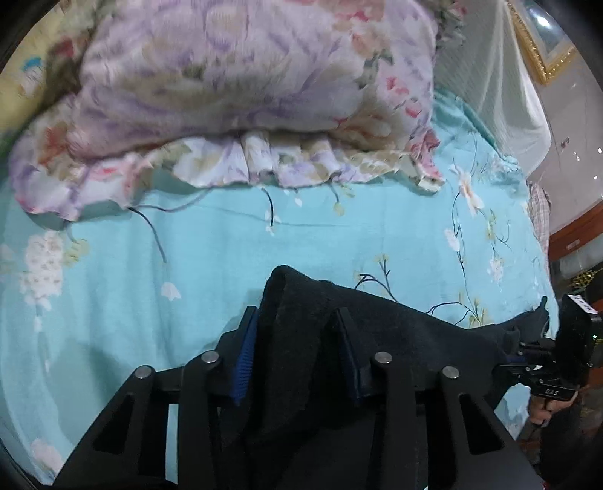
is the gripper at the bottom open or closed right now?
open, fingers apart
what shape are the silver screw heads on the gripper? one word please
round
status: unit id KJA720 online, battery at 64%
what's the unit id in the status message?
KJA720
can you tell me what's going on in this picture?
a black gripper is at a bed with some dark cloth between its fingers. the bed has a flowery sheet and a frilly floral pillow. off to the right, a hand is holding another black device by the far end of the cloth.
Under 0.06 m from the camera, the turquoise flowered bed sheet seen at (189, 264)?
No
